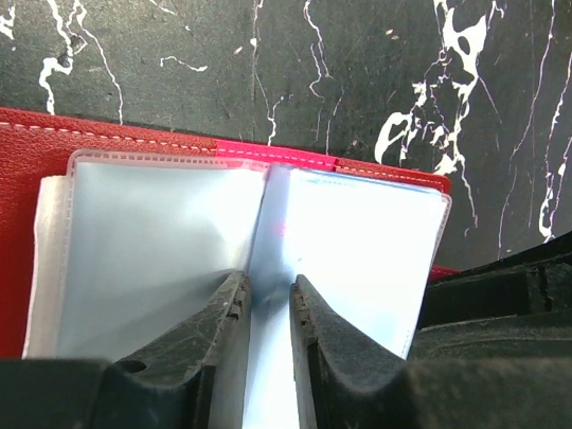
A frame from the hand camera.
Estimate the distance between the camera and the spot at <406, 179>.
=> 18.4 centimetres
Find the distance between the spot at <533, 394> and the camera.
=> 3.2 centimetres
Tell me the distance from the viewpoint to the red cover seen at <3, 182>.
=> 10.1 centimetres
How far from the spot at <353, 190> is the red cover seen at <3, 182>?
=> 9.9 centimetres
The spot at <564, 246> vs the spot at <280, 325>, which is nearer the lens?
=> the spot at <280, 325>
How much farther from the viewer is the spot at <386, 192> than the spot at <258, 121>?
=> 2.1 centimetres
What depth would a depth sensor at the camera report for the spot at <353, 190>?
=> 15.1 centimetres
